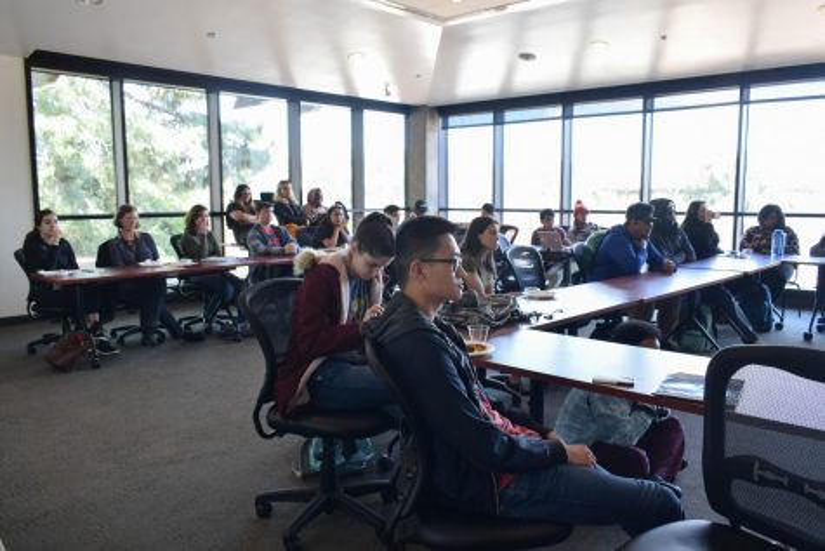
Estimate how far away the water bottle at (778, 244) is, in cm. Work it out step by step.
Opposite edges: (779, 229), (777, 257)
Real size ≈ 27.4 cm
Size in pixels = √((779 - 777)² + (257 - 229)²) = 28 px
Focal length ≈ 640 px
Distance = focal length × real size / size in pixels = 640 × 27.4 / 28 = 626.3 cm
